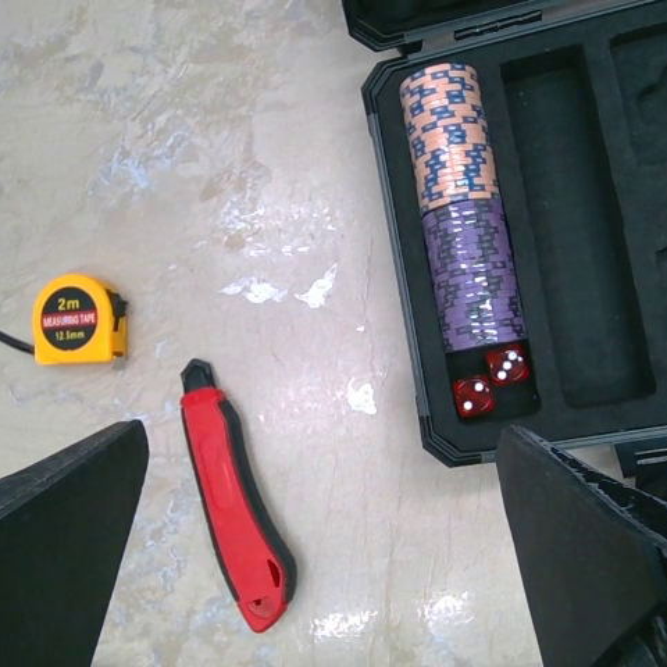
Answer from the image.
> Is the width of the red-handled knife above 1 centimeter? Return a boolean.
True
> Estimate the physical length of the red-handled knife from the picture. In cm, please.
15.4
> Estimate how far from the lens the red-handled knife is. In cm, please.
34.1
